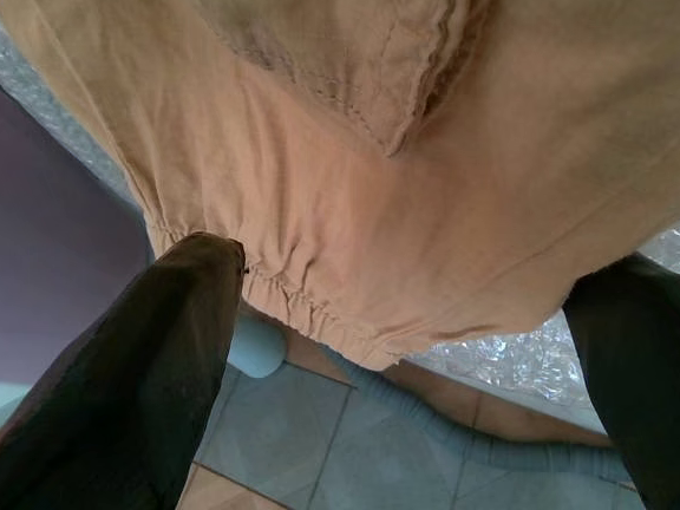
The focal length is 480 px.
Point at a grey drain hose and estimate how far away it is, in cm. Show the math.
Pixel: (482, 448)
Edges: (358, 389), (617, 481)
Apparent span = sqrt((617 - 358)**2 + (481 - 389)**2) = 275 px
Real span ~ 35.8 cm
Distance from the camera = focal length * real span / apparent span = 480 * 35.8 / 275 = 62.5 cm
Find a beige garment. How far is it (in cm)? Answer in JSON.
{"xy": [429, 211], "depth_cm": 9.4}
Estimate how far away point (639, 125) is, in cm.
6.2
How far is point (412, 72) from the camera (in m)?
0.071
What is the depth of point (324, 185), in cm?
12.5
